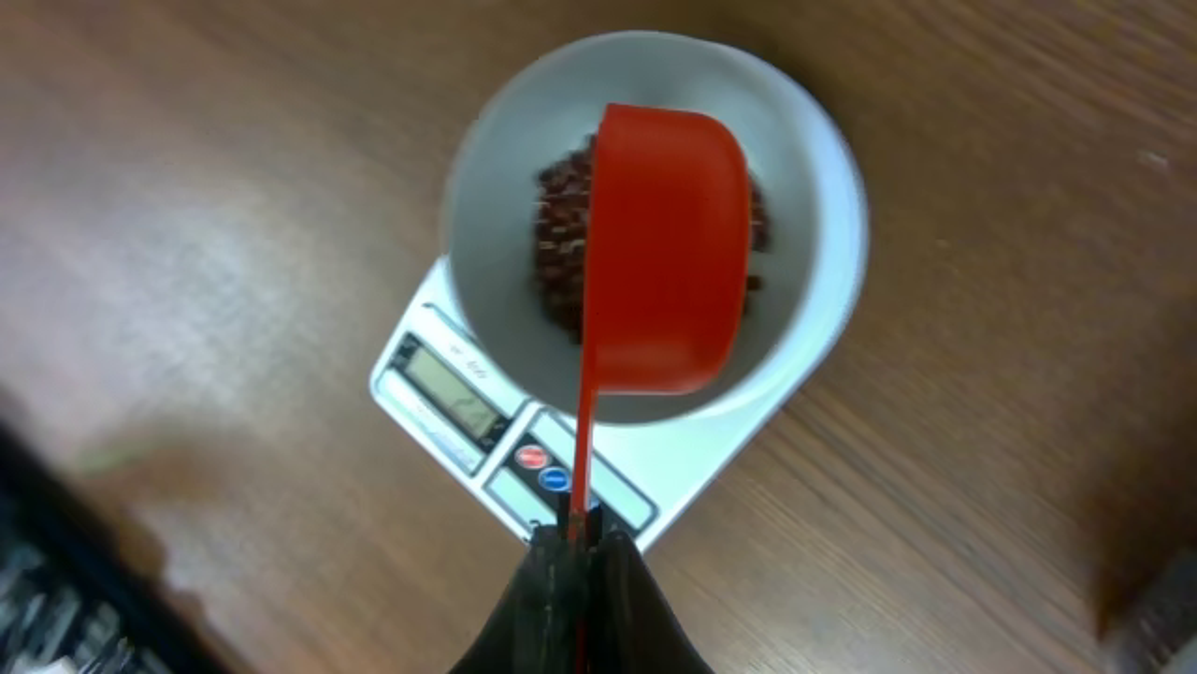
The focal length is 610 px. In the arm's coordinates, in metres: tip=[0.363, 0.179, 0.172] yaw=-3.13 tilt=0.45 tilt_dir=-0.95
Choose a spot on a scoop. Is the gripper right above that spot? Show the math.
Scoop: pixel (670, 190)
Spot straight below the gripper: (705, 393)
Gap right in the image ≈ 0.010 m, after correcting for the viewing angle (in raw pixels, the point is left of the landing spot)
Gap up in the image ≈ 0.058 m
Image right, in the arm's axes = (cos(yaw), sin(yaw)) = (cos(-3.13), sin(-3.13)) = (-1.000, -0.012)
Image up, in the arm's axes = (-sin(yaw), cos(yaw)) = (0.012, -1.000)
Move = gap right · image right + gap up · image up = 0.010 · (-1.000, -0.012) + 0.058 · (0.012, -1.000) = (-0.009, -0.058) m
Target = tip + move = (0.363, 0.179) + (-0.009, -0.058) = (0.354, 0.121) m
Length of the move = √((-0.009)² + (-0.058)²) = 0.059 m
Lined up (within 0.02 m)? 0.059 ≥ 0.02, so no
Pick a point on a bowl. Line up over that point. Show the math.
Bowl: pixel (638, 66)
Spot straight below the gripper: (705, 393)
Gap right in the image ≈ -0.015 m
Gap up in the image ≈ 0.114 m
Image right, in the arm's axes = (cos(yaw), sin(yaw)) = (cos(-3.13), sin(-3.13)) = (-1.000, -0.012)
Image up, in the arm's axes = (-sin(yaw), cos(yaw)) = (0.012, -1.000)
Move = gap right · image right + gap up · image up = -0.015 · (-1.000, -0.012) + 0.114 · (0.012, -1.000) = (0.016, -0.114) m
Target = tip + move = (0.363, 0.179) + (0.016, -0.114) = (0.379, 0.065) m
Length of the move = √(0.016² + (-0.114)²) = 0.115 m
Lined up to begin with (within 0.02 m)? 0.115 ≥ 0.02, so no
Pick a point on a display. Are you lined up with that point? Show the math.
Display: pixel (434, 377)
Spot straight below the gripper: (705, 393)
Gap right in the image ≈ -0.125 m
Gap up in the image ≈ 0.003 m
Image right, in the arm's axes = (cos(yaw), sin(yaw)) = (cos(-3.13), sin(-3.13)) = (-1.000, -0.012)
Image up, in the arm's axes = (-sin(yaw), cos(yaw)) = (0.012, -1.000)
Move = gap right · image right + gap up · image up = -0.125 · (-1.000, -0.012) + 0.003 · (0.012, -1.000) = (0.125, -0.002) m
Target = tip + move = (0.363, 0.179) + (0.125, -0.002) = (0.488, 0.177) m
Length of the move = √(0.125² + (-0.002)²) = 0.125 m
Lined up (within 0.02 m)? 0.125 ≥ 0.02, so no
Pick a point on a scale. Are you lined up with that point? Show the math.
Scale: pixel (496, 437)
Spot straight below the gripper: (705, 393)
Gap right in the image ≈ -0.093 m
Gap up in the image ≈ -0.023 m
Image right, in the arm's axes = (cos(yaw), sin(yaw)) = (cos(-3.13), sin(-3.13)) = (-1.000, -0.012)
Image up, in the arm's axes = (-sin(yaw), cos(yaw)) = (0.012, -1.000)
Move = gap right · image right + gap up · image up = -0.093 · (-1.000, -0.012) + (-0.023) · (0.012, -1.000) = (0.093, 0.024) m
Target = tip + move = (0.363, 0.179) + (0.093, 0.024) = (0.456, 0.203) m
Length of the move = √(0.093² + 0.024²) = 0.096 m
Lined up (within 0.02 m)? 0.096 ≥ 0.02, so no
